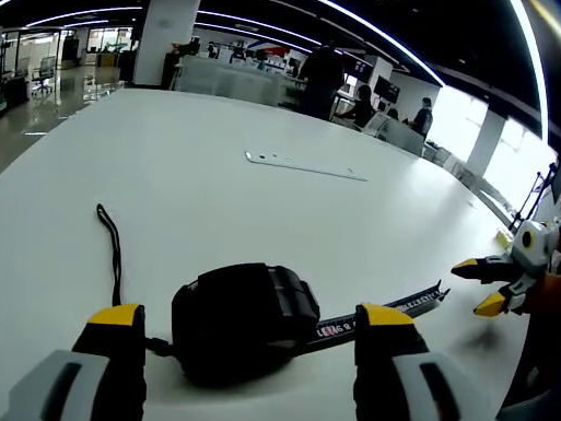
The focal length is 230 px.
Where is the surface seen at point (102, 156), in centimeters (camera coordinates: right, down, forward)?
(-28.0, -8.4, 27.7)

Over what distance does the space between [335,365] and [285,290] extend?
11.0 cm

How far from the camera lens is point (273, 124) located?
0.685 metres

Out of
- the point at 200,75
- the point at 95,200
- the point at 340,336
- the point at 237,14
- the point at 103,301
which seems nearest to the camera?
the point at 103,301

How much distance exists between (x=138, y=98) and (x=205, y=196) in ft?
1.893

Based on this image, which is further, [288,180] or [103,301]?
[288,180]

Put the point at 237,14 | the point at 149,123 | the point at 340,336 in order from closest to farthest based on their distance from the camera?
the point at 340,336, the point at 149,123, the point at 237,14

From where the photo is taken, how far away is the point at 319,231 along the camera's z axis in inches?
11.93

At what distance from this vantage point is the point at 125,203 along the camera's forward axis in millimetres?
223

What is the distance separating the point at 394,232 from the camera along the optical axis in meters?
0.368

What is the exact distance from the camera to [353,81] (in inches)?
128.22

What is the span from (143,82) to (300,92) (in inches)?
133.27

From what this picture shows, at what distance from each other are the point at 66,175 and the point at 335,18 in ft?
19.586

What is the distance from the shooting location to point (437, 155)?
14.829 ft

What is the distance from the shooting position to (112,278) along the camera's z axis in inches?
5.94

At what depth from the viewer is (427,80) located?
16.286 ft

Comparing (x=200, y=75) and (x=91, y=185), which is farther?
(x=200, y=75)

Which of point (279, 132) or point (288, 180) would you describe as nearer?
point (288, 180)

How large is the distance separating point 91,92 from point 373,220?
192.50 inches

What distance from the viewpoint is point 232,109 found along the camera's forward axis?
0.710 meters

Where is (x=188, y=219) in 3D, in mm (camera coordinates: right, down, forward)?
(-102, 10, 242)

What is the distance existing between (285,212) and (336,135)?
654mm

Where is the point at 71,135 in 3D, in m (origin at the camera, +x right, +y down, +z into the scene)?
(-0.410, -0.148, 0.295)
